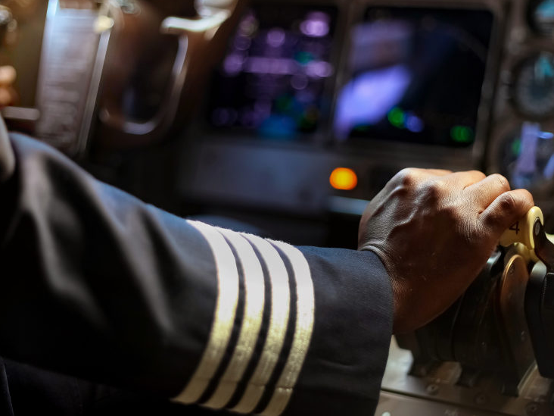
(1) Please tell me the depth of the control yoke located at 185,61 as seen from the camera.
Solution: about 4.7 feet
